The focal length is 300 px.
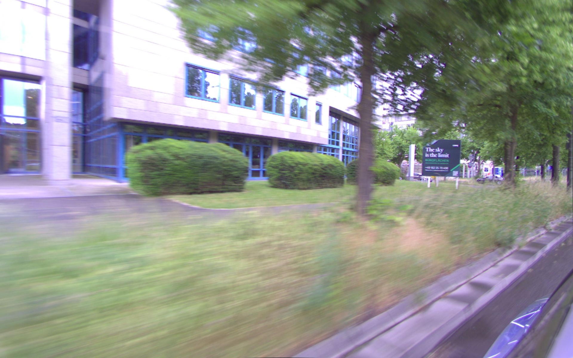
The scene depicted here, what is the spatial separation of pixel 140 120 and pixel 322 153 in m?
10.3

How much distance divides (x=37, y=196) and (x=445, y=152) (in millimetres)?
26034

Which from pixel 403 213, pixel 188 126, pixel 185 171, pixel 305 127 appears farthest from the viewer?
pixel 305 127

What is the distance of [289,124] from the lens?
75.4ft

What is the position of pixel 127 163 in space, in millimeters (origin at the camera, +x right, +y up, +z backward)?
(-6159, 478, -11731)

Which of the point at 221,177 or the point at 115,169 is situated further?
the point at 115,169

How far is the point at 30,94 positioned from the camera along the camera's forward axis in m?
25.2

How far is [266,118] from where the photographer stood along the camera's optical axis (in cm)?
2118

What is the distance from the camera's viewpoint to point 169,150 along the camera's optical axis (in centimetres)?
1112

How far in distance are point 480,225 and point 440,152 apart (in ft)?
71.1

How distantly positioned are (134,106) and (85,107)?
38.5ft

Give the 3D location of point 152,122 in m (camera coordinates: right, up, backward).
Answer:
(-7.36, 2.87, -16.71)

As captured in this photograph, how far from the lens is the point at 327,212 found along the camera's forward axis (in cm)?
485

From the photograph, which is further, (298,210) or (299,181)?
(299,181)

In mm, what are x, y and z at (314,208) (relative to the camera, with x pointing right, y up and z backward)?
(630, -620, -5829)

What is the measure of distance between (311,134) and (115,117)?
1504 cm

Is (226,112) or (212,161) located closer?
(212,161)

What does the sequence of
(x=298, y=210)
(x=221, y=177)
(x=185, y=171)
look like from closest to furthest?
(x=298, y=210)
(x=185, y=171)
(x=221, y=177)

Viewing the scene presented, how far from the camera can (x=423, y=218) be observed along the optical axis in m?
5.39

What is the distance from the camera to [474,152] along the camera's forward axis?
4952cm

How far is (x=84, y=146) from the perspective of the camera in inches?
929

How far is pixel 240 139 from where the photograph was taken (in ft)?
72.4

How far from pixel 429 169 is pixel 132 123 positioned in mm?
22181
